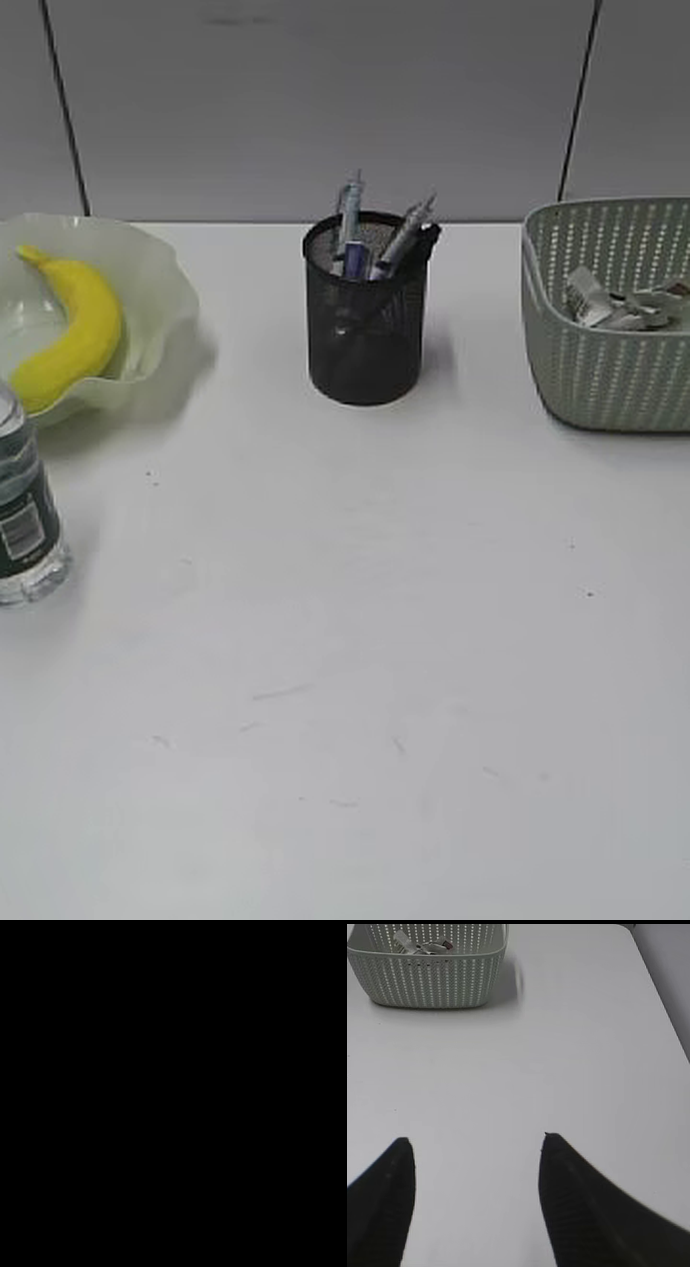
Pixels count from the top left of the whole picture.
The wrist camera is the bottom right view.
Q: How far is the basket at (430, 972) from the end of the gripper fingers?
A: The separation between the fingertips and the basket at (430, 972) measures 369 mm.
